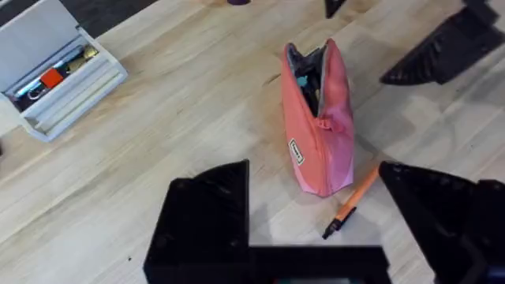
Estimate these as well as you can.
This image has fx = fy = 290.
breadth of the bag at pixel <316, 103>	9.8 cm
